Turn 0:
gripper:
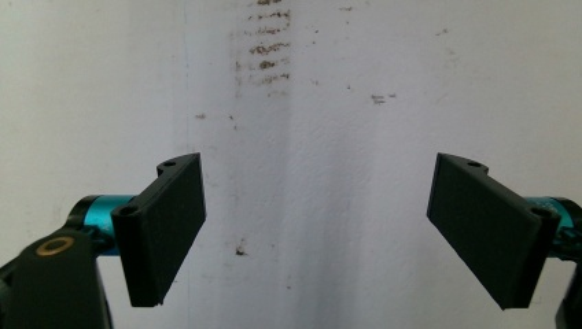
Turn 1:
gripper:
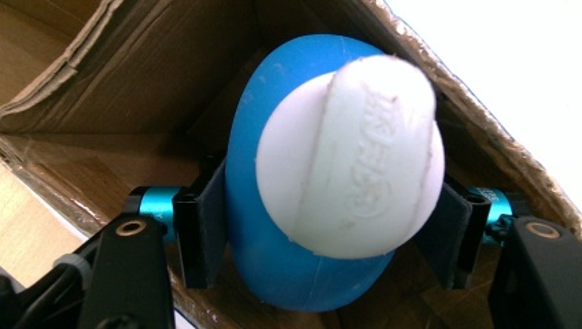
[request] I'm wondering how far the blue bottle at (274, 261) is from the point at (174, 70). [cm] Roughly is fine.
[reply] 9 cm
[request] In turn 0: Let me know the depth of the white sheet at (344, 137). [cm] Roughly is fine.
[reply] 20 cm
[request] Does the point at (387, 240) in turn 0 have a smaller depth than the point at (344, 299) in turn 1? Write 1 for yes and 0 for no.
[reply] 0
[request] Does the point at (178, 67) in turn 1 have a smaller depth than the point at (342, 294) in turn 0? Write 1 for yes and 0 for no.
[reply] 1
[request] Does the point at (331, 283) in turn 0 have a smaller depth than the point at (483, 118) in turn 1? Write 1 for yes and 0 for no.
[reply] 0
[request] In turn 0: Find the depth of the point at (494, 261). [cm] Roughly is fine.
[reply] 8 cm
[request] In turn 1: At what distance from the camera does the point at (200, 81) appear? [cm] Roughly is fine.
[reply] 17 cm
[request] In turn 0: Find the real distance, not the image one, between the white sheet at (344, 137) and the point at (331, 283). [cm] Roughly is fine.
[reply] 10 cm
